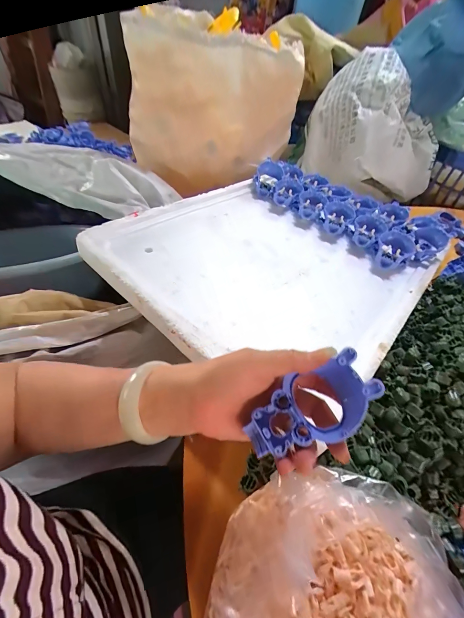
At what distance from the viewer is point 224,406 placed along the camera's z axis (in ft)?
0.701

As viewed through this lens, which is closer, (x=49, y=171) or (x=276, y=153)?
(x=49, y=171)

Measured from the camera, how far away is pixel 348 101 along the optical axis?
30.53 inches

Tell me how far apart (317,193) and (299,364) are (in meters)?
0.513

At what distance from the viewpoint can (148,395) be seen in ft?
0.757

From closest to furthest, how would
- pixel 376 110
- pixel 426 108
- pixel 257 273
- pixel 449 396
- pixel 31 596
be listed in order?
pixel 31 596, pixel 449 396, pixel 257 273, pixel 376 110, pixel 426 108

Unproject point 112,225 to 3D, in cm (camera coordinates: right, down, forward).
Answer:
(-19.1, -13.4, 45.7)

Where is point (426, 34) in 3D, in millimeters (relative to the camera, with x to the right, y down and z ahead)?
(550, -780, 809)

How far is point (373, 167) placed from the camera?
0.814 metres

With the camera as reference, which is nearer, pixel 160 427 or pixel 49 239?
pixel 160 427

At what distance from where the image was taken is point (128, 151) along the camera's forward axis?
1.534 m

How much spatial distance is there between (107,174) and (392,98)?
747 mm

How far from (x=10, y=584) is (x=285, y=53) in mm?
858

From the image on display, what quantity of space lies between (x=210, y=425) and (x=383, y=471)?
211 mm

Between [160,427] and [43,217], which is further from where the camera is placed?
[43,217]

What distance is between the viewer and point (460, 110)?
3.706ft

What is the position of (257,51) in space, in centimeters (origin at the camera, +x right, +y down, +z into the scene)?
(4.9, -49.0, 54.2)

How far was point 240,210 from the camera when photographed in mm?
579

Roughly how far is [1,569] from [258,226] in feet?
1.716

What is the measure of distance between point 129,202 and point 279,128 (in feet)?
1.538

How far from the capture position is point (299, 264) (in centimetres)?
46.7

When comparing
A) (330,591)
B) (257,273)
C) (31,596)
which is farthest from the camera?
(257,273)

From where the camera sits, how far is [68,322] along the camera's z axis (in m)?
0.361
